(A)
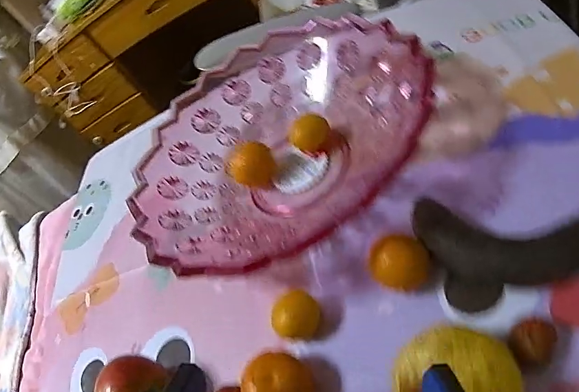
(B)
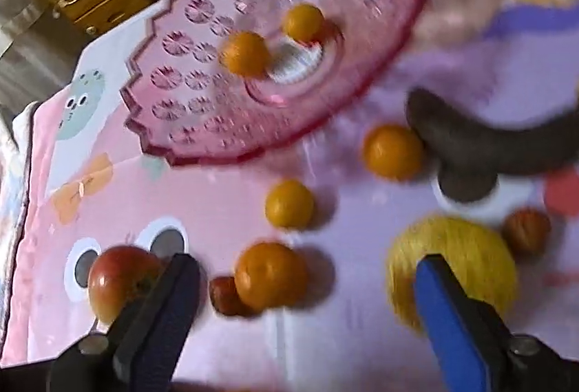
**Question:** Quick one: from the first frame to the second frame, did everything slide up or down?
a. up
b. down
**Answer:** a

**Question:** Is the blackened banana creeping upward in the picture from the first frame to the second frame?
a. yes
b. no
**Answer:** a

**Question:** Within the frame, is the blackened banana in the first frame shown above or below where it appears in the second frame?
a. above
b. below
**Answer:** b

